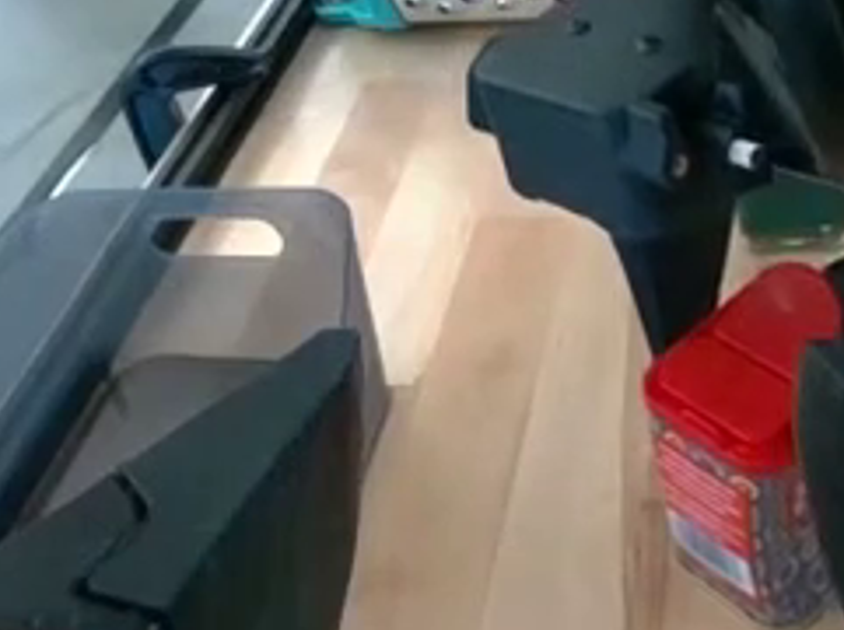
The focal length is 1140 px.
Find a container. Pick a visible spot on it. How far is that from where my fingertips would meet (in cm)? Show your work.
Where the fingertips would meet: pixel (584, 381), depth ≈ 11.0 cm
Container: pixel (723, 379), depth ≈ 29.8 cm
Ahead = object depth - fingertip depth = 29.8 - 11.0 = 18.8 cm
Right of the fingertips ≈ 5.4 cm
Down from the fingertips ≈ 3.3 cm
Distance = sqrt(ahead^2 + right^2 + down^2) = sqrt(18.8^2 + 5.4^2 + 3.3^2) = 19.8 cm
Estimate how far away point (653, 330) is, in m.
0.324
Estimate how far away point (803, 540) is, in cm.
30.2
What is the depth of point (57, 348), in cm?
43.1
